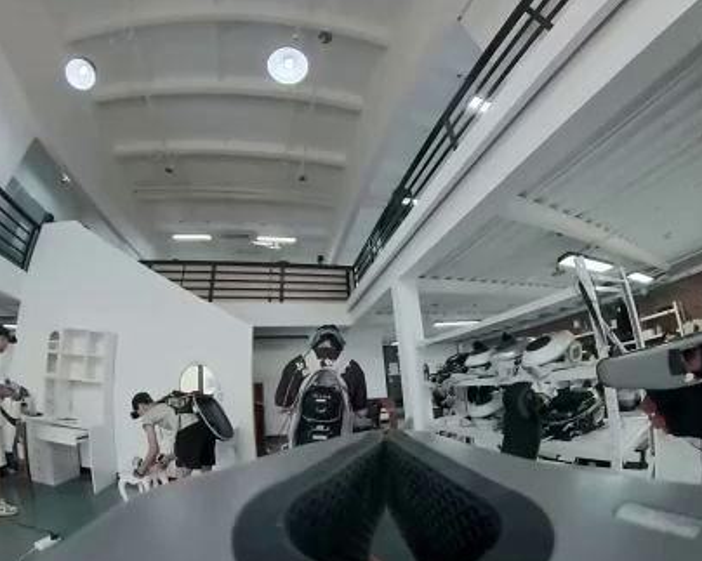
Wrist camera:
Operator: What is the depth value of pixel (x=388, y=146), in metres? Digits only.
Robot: 4.533
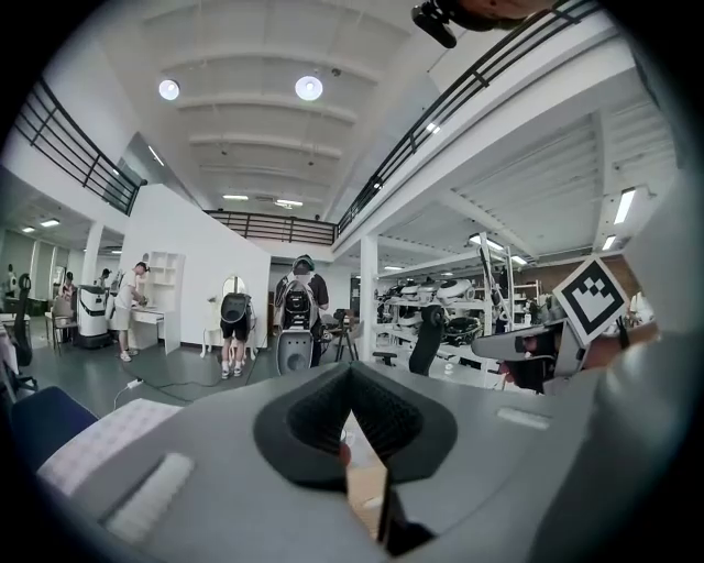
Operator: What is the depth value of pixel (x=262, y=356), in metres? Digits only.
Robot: 2.791
